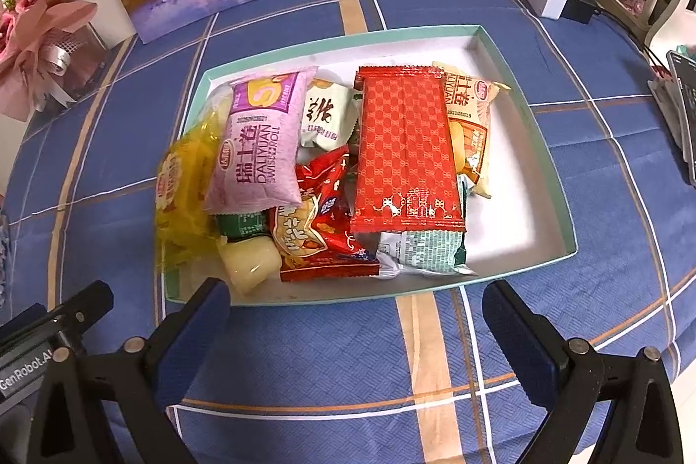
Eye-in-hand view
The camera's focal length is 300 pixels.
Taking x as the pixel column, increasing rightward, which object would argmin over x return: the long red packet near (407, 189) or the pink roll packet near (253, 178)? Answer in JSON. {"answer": "the pink roll packet"}
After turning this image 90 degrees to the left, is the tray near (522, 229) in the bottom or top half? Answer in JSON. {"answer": "top"}
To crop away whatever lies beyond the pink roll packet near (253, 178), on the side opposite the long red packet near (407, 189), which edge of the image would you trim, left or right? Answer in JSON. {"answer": "left"}
